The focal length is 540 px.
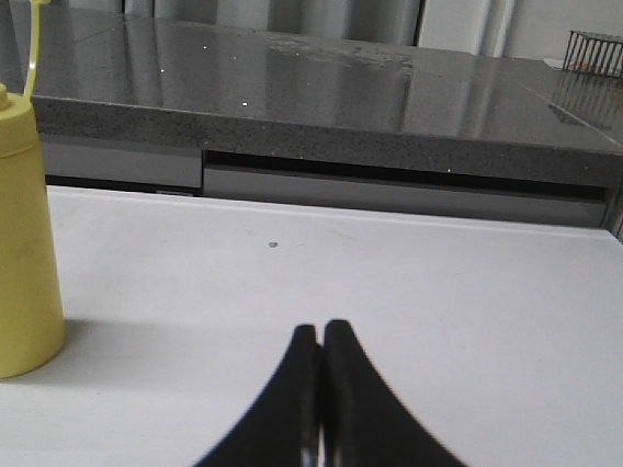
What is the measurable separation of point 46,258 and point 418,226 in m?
0.374

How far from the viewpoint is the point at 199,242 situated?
50.5 cm

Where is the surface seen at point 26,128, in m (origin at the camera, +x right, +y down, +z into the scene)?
(-0.151, -0.056, 0.290)

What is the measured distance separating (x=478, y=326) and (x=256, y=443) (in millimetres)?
391

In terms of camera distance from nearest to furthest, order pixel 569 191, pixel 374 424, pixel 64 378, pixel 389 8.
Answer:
pixel 374 424 → pixel 64 378 → pixel 569 191 → pixel 389 8

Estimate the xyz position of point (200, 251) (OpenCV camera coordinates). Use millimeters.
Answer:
(-101, 16, 492)

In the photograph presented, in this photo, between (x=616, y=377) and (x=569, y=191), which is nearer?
(x=616, y=377)

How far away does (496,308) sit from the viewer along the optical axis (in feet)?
1.503

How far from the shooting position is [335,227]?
0.560 metres

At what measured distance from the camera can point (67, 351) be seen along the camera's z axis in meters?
0.366

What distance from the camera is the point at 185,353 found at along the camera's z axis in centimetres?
37.5

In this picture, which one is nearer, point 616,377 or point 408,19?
point 616,377

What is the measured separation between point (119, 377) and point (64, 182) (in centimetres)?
31.5

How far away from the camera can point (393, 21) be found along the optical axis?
43.14 inches

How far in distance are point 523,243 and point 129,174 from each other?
426 millimetres

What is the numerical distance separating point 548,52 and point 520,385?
92.5 cm

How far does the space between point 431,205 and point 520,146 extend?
4.42 inches

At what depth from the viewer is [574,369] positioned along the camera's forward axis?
0.399 metres

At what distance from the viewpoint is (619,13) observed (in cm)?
106.0

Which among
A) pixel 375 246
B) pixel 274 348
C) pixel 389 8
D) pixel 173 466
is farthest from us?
pixel 389 8

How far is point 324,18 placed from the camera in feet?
3.620

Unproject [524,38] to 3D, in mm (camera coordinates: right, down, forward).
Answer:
(432, -395, 1083)

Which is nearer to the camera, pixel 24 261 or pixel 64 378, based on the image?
pixel 24 261
